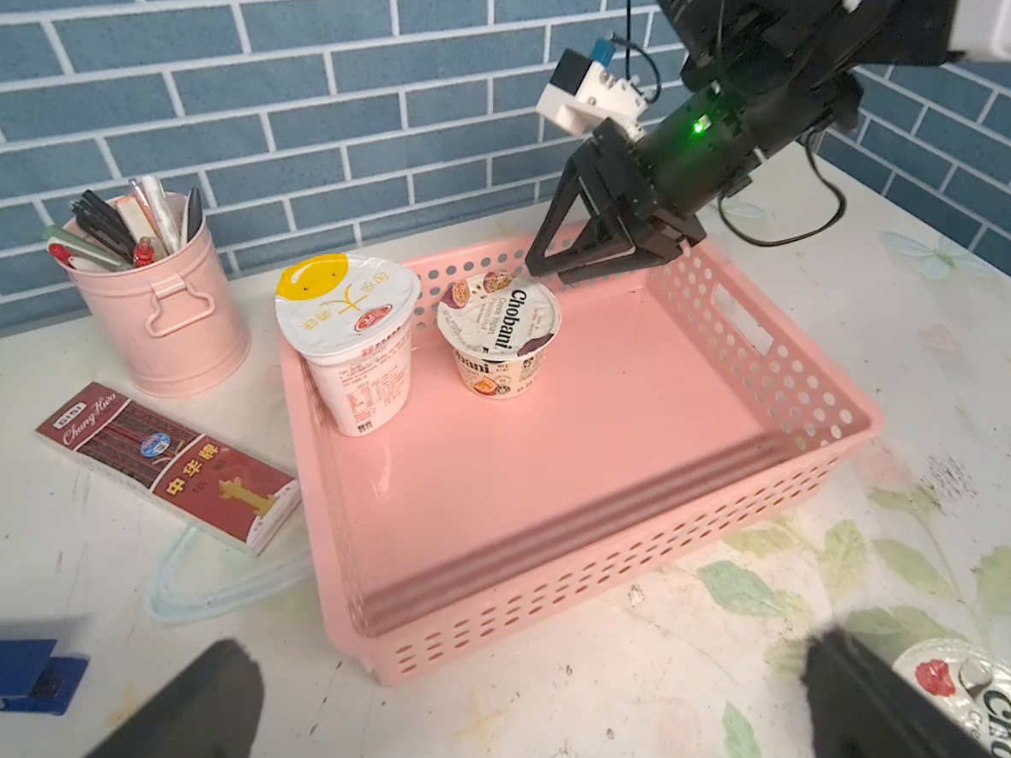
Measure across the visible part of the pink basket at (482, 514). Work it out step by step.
True size ≈ 32.9 cm
Edges: (307, 519), (772, 304)
Size in pixels = √((772 - 307)² + (519 - 304)²) = 512 px
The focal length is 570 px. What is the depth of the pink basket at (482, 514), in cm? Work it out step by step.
Distance = focal length × true size / size in pixels = 570 × 32.9 / 512 = 36.6 cm
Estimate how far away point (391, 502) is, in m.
0.387
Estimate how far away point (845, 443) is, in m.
0.344
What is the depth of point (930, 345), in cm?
52.4
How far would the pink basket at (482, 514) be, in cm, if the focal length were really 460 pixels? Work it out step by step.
Distance = focal length × true size / size in pixels = 460 × 32.9 / 512 = 29.6 cm
